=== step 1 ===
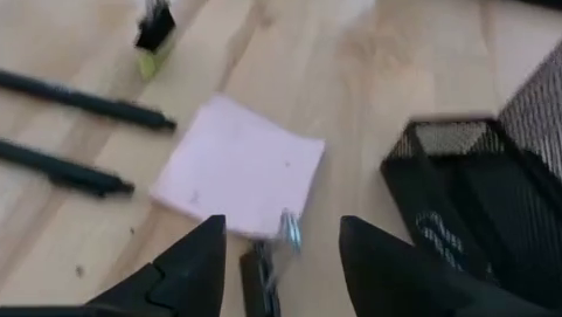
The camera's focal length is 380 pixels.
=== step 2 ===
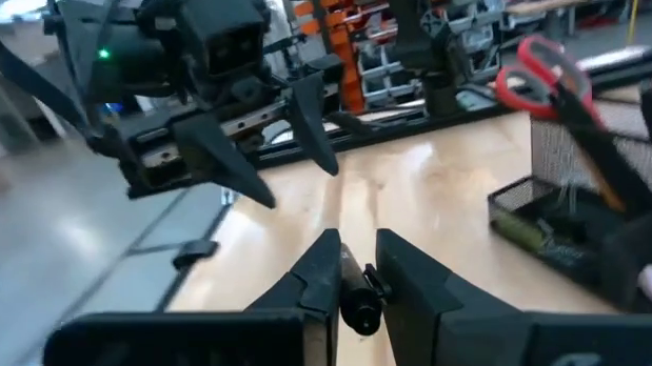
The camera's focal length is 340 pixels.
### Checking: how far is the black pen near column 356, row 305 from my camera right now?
3.1 inches.

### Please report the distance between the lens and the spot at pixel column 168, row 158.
9.4 inches.

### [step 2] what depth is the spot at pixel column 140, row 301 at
72.0 inches.

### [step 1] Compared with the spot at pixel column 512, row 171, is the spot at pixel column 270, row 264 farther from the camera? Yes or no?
No.

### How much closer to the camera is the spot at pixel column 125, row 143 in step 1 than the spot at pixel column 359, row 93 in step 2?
81.3 inches.

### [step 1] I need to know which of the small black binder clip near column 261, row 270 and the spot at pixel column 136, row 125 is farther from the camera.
The spot at pixel column 136, row 125.

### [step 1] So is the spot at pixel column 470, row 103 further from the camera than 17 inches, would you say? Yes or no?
No.

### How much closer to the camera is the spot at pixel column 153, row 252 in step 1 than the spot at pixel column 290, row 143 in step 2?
19.3 inches.

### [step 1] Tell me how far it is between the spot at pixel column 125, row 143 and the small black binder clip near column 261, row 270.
4.2 inches.

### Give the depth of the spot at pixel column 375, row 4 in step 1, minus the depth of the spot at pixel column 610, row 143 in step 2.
4.5 inches.

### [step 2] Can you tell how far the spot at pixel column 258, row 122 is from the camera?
10.8 inches.

